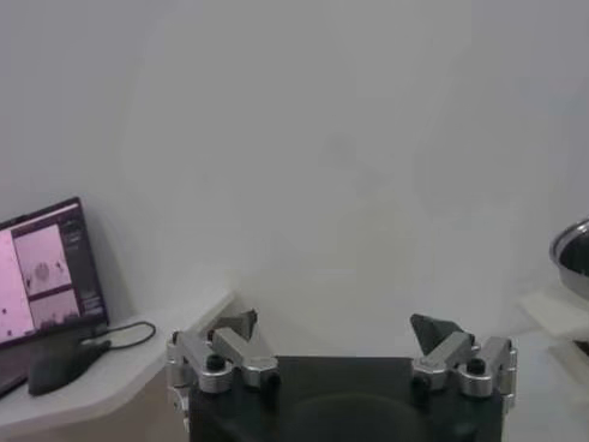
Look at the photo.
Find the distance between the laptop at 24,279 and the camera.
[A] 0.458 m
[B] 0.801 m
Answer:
[B]
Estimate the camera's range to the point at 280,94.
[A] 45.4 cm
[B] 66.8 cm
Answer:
[B]
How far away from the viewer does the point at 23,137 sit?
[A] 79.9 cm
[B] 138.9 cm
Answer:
[A]
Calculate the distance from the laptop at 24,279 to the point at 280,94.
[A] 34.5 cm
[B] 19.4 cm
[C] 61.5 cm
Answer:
[C]
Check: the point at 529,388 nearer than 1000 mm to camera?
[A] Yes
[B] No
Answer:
[A]
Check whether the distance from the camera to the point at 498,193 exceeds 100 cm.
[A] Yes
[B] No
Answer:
[B]
